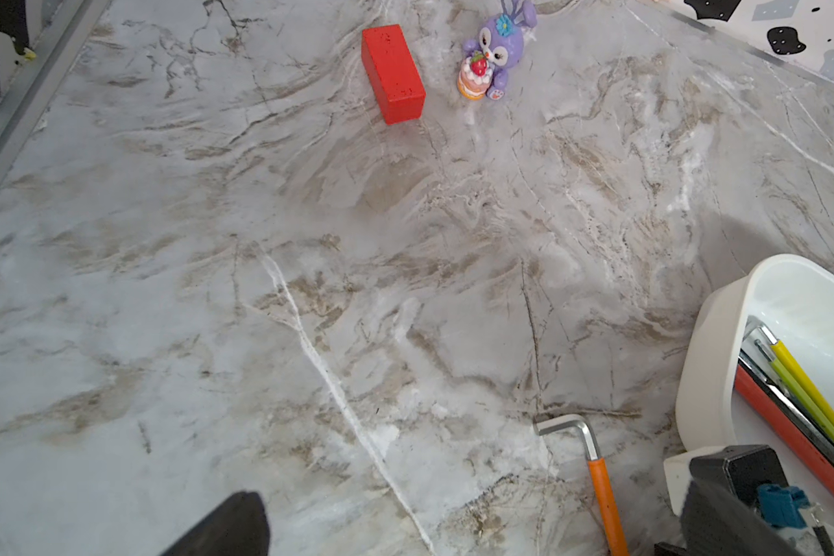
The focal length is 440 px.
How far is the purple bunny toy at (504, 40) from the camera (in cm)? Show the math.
True span: about 3.4 cm
Opposite edges: (479, 29), (522, 49)
Span in the image = sqrt((522 - 479)^2 + (49 - 29)^2) = 47 px
Depth = focal length * true span / span in the image = 440 * 3.4 / 47 = 31.8 cm
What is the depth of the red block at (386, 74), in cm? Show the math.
True span: about 3.4 cm
Opposite edges: (370, 81), (414, 65)
Span in the image = sqrt((414 - 370)^2 + (81 - 65)^2) = 47 px
Depth = focal length * true span / span in the image = 440 * 3.4 / 47 = 31.8 cm
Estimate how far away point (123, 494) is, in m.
0.23
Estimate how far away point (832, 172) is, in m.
0.44
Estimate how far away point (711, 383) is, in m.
0.29
